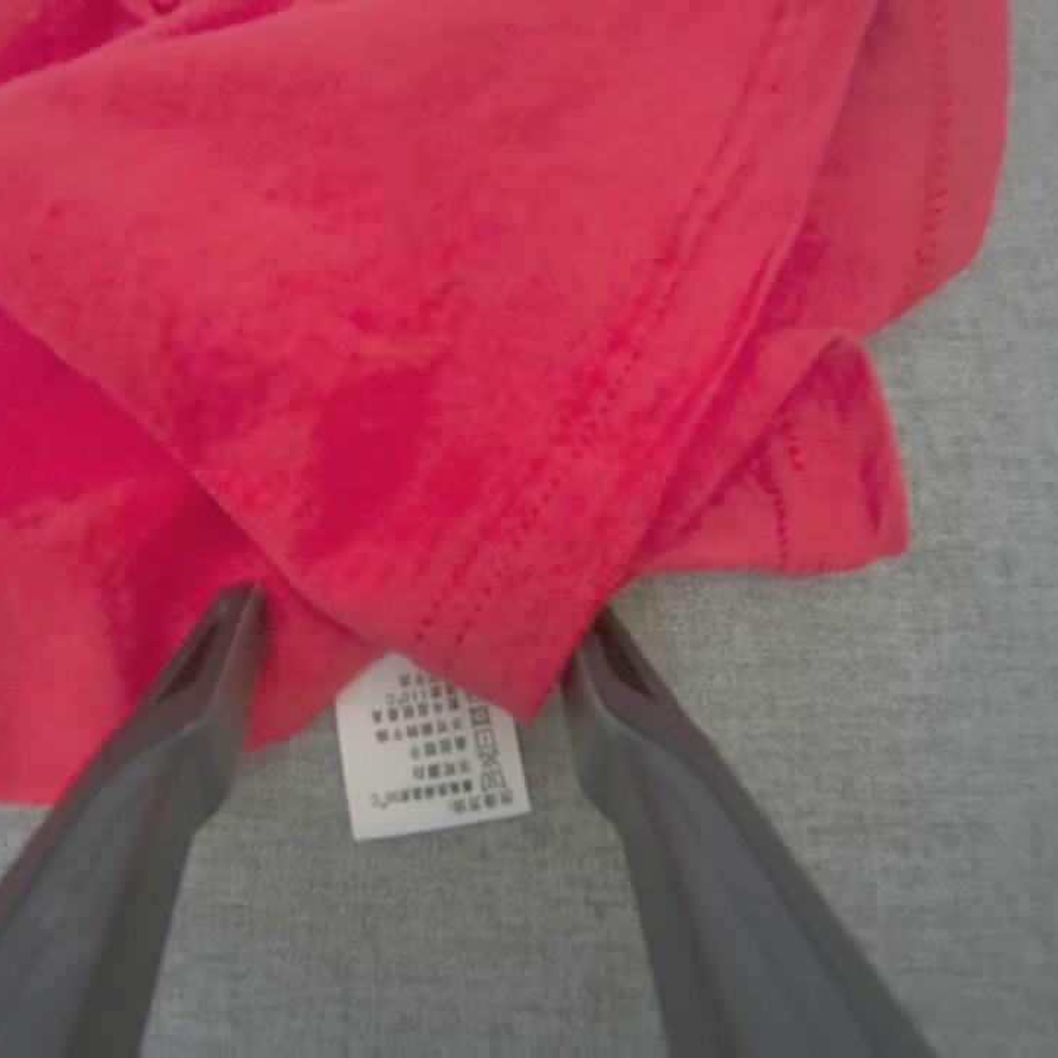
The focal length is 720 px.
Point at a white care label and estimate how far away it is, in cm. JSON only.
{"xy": [426, 739], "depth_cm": 10.9}
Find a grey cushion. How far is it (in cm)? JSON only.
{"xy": [1035, 722], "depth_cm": 10.3}
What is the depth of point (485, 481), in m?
0.100
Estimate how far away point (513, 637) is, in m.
0.099
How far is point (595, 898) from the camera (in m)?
0.103
